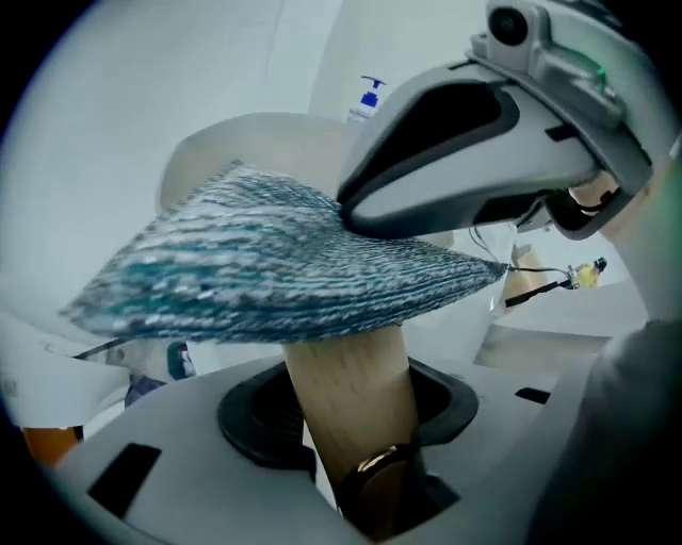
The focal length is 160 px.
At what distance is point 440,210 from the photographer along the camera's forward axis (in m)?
0.07

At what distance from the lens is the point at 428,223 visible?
0.08 meters

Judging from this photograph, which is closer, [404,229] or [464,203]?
[464,203]

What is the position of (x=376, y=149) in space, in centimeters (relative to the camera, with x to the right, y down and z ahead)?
(1.9, -7.3, 8.1)

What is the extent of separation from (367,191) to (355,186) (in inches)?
0.60

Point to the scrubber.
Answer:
[277,265]

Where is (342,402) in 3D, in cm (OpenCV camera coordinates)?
(-0.1, 4.8, 5.0)

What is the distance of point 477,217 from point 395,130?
7.2 centimetres

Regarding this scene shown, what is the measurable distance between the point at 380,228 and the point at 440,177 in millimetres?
39

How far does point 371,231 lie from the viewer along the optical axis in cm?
8.9

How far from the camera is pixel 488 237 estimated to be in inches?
16.64

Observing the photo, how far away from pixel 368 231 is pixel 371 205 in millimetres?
14

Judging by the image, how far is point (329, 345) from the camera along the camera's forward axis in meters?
0.05

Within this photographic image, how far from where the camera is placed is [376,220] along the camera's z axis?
83 mm

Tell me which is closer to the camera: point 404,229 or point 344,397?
point 344,397

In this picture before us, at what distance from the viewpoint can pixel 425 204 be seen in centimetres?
6.7

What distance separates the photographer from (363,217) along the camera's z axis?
0.09 metres
